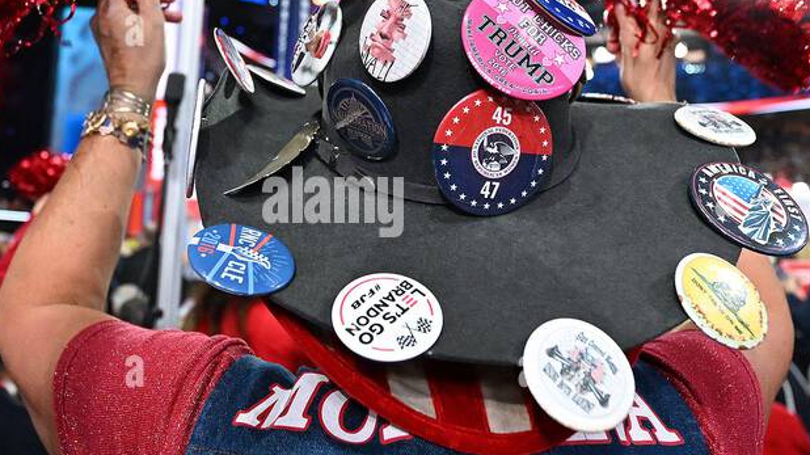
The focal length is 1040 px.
### Which has more distance from the camera: the spot at pixel (707, 140) or the person wearing button-covered hat located at (433, 442)? Tell me briefly.
The spot at pixel (707, 140) is deeper.

### From this vantage point, how far off is the black felt cowboy hat located at (450, 247) (millimetres)? Tell me briefly.
It's roughly 813 millimeters from the lens.

### Find the real distance, not the image one, between the red glitter sleeve located at (130, 447) and the person wearing button-covered hat located at (433, 442). Give it in millimetres. Tell me briefly.
Somewhere around 230 millimeters.

### I need the actual distance from the black felt cowboy hat located at (450, 247) to the spot at pixel (102, 437), not the on-screen one. Give it in millimetres. Tell me briefly.
307 millimeters

### Need depth of the red glitter sleeve located at (130, 447) from the camera. Give it in millimetres. Tell me briefly.
About 798 millimeters from the camera.

